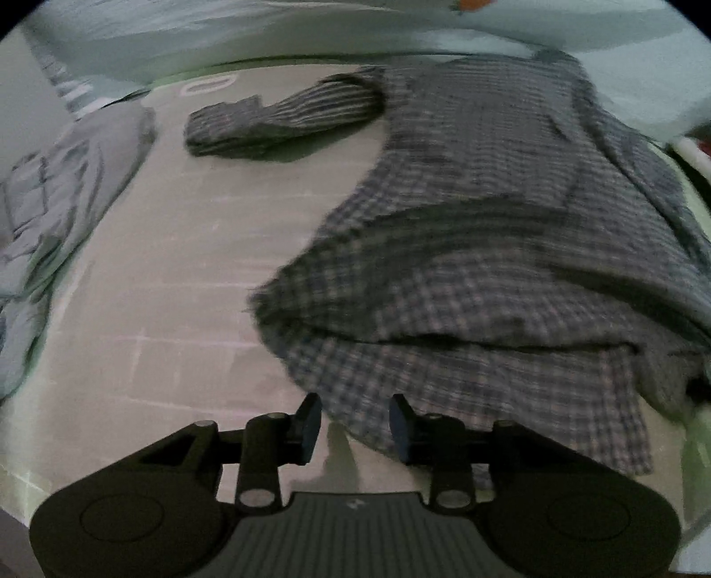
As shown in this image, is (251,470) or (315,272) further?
(315,272)

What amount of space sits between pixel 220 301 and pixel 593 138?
551mm

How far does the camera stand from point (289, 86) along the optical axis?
370 mm

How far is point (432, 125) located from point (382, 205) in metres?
0.117

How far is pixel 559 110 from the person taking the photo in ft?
1.155

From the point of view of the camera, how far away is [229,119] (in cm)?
28.8

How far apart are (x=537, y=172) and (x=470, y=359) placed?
237mm

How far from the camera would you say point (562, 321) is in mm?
214

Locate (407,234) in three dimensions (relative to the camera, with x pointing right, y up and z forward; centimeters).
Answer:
(3.4, 5.7, 20.6)

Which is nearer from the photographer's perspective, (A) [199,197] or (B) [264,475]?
(B) [264,475]

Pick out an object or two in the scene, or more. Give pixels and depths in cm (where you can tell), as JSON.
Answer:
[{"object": "grey garment", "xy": [58, 214]}, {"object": "gridded mat", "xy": [187, 276], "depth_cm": 23.8}, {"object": "dark checked shirt", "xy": [489, 231], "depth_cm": 22.5}]

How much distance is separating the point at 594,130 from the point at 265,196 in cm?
49.7

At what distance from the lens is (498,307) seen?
204mm

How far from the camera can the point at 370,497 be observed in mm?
61

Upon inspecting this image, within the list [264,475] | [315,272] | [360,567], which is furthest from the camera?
[315,272]

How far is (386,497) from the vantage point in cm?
6.1

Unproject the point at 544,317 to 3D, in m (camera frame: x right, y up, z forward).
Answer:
(0.138, 0.005, 0.215)

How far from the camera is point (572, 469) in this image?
65mm
